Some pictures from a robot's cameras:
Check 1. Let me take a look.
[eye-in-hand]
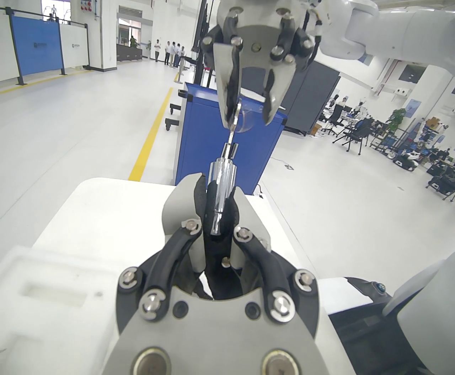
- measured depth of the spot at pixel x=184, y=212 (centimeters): 9
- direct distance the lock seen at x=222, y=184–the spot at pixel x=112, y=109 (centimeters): 323
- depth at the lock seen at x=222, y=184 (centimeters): 11
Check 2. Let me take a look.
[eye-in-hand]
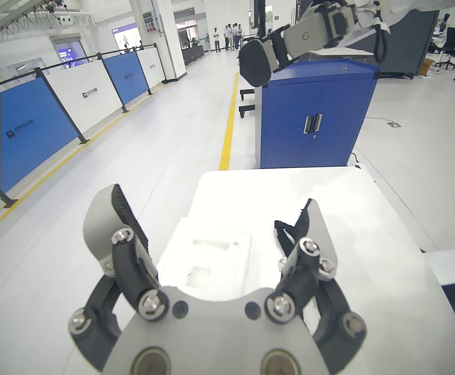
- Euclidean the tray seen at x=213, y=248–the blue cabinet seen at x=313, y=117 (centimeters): 102
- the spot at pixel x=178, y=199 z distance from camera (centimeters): 150
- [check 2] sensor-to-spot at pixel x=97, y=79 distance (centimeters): 299
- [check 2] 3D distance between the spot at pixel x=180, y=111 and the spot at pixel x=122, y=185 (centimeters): 215
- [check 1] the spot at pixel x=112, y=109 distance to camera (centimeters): 259
